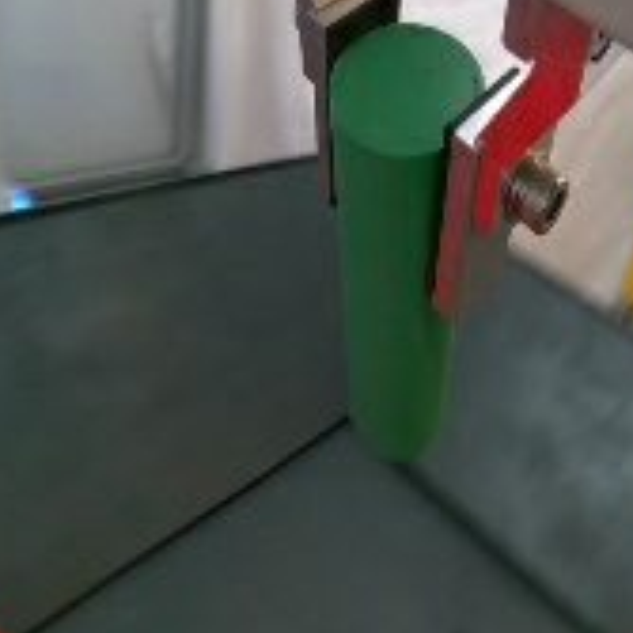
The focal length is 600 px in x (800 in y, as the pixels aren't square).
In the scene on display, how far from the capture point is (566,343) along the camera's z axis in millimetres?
562

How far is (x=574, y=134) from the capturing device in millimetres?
622

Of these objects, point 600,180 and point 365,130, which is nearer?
point 365,130

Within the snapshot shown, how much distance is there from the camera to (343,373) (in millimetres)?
627

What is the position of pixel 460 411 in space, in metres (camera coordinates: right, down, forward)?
(0.143, 0.071, 0.579)

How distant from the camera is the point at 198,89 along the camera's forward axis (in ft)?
3.41

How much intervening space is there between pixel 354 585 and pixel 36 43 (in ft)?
2.56

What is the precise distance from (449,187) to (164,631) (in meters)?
0.39

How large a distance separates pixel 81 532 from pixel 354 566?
213 millimetres

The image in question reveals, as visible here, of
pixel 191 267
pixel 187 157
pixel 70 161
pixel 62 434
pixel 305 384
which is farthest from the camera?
pixel 187 157

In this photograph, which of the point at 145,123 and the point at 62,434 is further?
the point at 145,123

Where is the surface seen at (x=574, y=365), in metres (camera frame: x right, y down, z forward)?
(0.249, 0.036, 0.552)

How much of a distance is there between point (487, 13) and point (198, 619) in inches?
22.04

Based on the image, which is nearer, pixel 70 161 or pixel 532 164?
pixel 532 164

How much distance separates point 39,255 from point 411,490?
35.6 cm

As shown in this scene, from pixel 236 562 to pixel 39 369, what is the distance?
184 mm

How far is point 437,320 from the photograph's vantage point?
15.0 centimetres

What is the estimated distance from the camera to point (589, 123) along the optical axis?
61.0 centimetres

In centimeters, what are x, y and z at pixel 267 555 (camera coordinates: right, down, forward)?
(-4.0, 14.8, 49.0)

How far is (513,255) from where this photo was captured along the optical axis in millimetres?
614

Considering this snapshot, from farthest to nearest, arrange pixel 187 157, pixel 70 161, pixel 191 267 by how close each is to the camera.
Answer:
pixel 187 157 > pixel 70 161 > pixel 191 267

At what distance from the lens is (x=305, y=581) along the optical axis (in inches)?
18.82

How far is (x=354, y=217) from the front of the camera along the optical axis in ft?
0.44
